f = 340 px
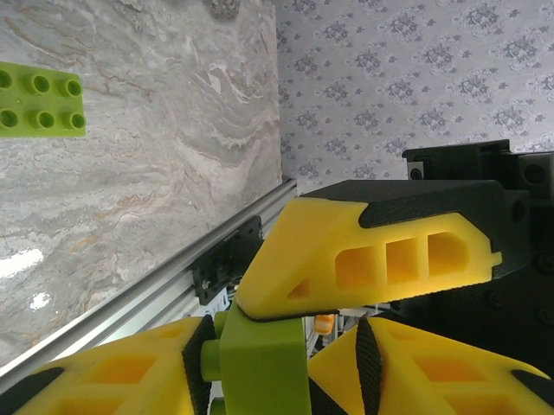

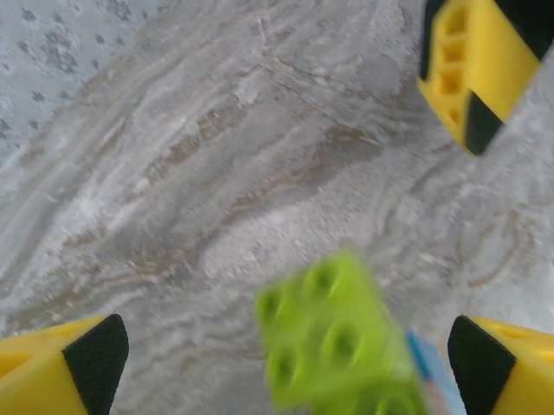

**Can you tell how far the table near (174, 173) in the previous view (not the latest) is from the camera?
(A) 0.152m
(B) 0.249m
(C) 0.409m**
(C) 0.409m

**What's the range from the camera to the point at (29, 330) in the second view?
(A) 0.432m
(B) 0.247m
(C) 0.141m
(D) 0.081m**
(B) 0.247m

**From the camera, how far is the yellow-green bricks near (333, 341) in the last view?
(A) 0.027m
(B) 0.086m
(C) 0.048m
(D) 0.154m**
(B) 0.086m

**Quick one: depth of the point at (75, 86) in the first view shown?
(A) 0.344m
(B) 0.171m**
(B) 0.171m

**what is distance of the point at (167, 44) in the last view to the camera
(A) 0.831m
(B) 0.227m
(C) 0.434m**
(C) 0.434m

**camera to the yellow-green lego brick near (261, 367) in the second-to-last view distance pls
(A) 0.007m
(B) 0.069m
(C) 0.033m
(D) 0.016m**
(B) 0.069m

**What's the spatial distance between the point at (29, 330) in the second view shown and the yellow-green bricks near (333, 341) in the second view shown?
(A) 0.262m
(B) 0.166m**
(A) 0.262m

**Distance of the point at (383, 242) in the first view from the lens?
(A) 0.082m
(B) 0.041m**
(A) 0.082m

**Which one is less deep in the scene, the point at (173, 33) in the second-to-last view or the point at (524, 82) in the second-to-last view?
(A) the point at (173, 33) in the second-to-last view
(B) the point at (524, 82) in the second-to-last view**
(A) the point at (173, 33) in the second-to-last view

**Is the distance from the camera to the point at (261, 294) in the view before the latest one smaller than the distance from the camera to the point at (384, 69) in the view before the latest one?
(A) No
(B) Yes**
(B) Yes

